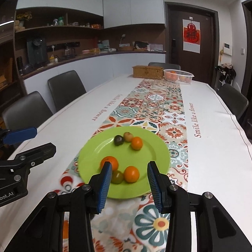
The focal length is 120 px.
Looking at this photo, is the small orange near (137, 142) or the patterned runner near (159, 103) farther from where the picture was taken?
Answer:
patterned runner
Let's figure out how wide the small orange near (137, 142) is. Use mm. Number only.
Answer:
30
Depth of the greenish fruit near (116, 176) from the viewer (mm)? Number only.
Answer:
225
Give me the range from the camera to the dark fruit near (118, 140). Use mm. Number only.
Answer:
315
